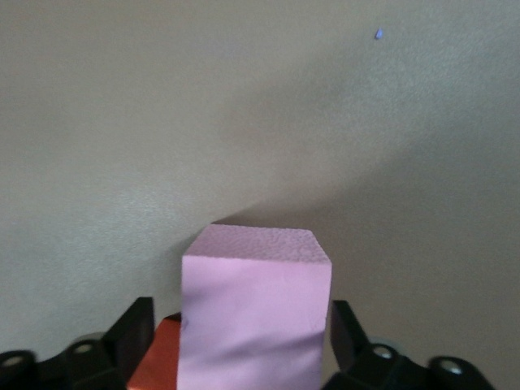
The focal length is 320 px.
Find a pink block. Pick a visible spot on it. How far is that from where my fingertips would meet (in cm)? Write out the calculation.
Where the fingertips would meet: at (242, 317), depth ≈ 16.4 cm
Pink block: at (257, 282), depth ≈ 12.4 cm
Forward = object depth - fingertip depth = 12.4 - 16.4 = -4.0 cm
Right of the fingertips ≈ 0.8 cm
Down from the fingertips ≈ -2.9 cm
Straight-line distance = √(forward² + right² + down²) = √((-4.0)² + 0.8² + (-2.9)²) = 5.0 cm
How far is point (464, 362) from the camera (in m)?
0.098
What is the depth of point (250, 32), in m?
0.170
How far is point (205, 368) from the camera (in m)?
0.127
